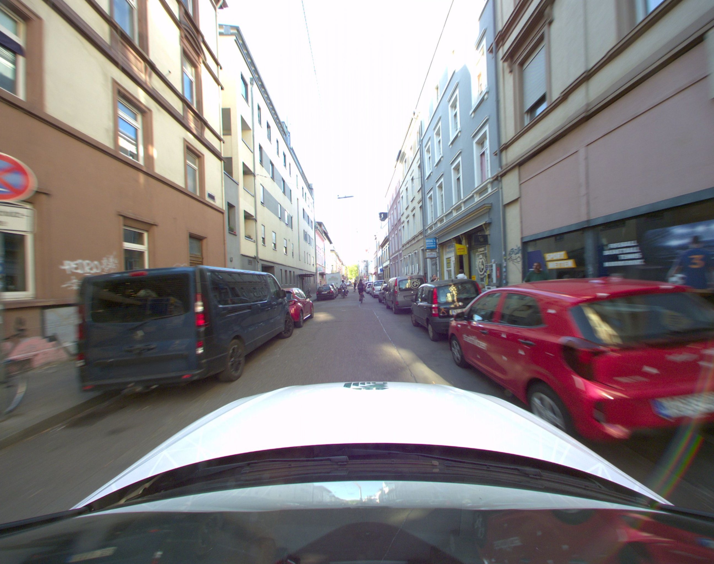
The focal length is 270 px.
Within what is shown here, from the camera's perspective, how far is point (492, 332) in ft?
11.4

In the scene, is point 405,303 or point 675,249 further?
point 405,303

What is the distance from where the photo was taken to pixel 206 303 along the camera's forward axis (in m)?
3.86

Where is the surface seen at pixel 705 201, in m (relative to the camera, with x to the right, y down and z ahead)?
(5.35, -1.20, 4.16)

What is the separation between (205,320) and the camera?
3.91 metres

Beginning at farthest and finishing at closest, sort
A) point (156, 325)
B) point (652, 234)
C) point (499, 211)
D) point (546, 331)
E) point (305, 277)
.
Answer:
point (305, 277) > point (499, 211) > point (652, 234) > point (156, 325) > point (546, 331)

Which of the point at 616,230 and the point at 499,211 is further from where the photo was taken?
the point at 499,211

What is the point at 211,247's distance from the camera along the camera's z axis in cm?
1183

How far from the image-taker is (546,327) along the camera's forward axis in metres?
2.58

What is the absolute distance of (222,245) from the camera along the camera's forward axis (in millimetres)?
12759

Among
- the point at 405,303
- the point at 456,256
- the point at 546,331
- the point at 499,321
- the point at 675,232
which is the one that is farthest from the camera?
the point at 456,256

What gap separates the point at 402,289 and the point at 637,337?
10317 millimetres

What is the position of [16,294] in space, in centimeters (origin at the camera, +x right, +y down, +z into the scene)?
(-660, 27, 510)

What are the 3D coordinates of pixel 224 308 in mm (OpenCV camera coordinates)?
(-2212, 438, 4304)

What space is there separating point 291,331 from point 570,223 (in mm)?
8073

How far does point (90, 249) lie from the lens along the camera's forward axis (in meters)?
6.38

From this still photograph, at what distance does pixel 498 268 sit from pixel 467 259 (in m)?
3.22

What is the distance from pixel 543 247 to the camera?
8524mm

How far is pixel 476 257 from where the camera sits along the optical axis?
12771 millimetres

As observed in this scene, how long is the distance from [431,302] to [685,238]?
4493 mm

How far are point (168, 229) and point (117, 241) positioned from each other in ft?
6.77

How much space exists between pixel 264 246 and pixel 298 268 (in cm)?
1107
